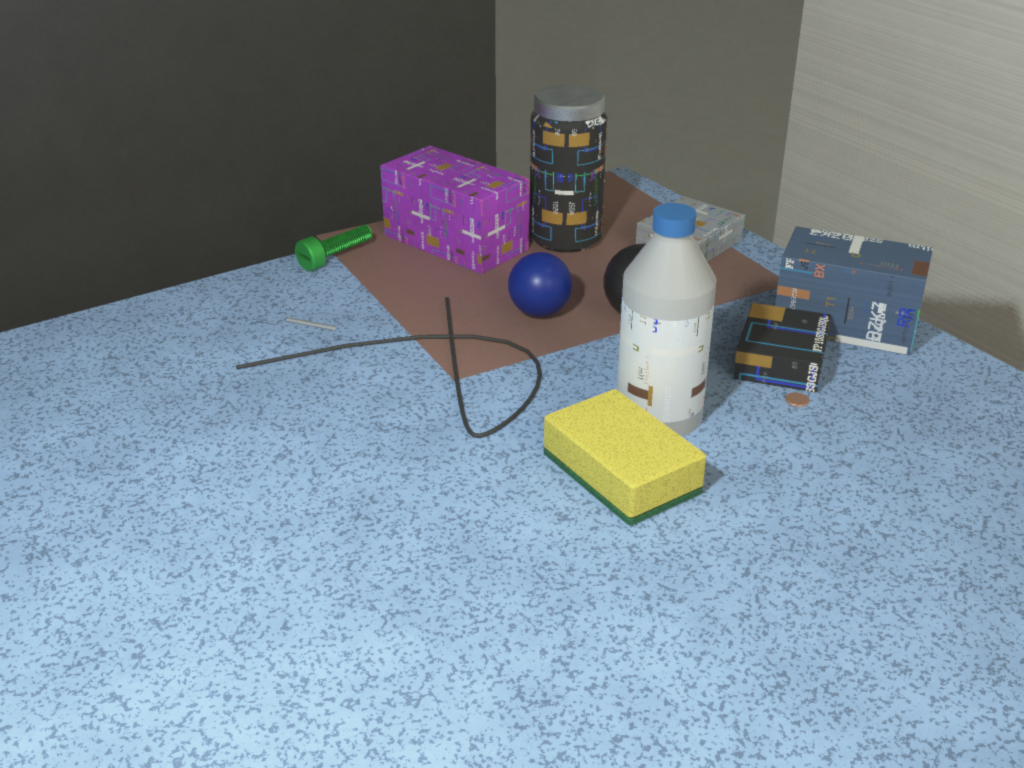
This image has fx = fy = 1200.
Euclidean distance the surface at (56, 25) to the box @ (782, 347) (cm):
80.2
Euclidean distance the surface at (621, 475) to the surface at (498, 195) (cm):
39.1
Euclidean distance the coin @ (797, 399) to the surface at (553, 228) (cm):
32.0
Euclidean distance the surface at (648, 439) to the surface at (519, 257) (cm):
36.7
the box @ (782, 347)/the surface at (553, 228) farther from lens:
surface at (553, 228)
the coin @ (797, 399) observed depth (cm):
94.2
